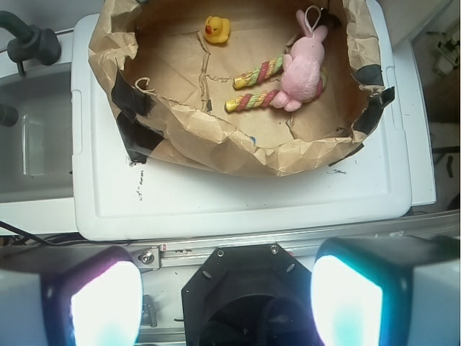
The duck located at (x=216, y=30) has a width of 3.2 cm.
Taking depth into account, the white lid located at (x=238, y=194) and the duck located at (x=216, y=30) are 20.7 cm apart.
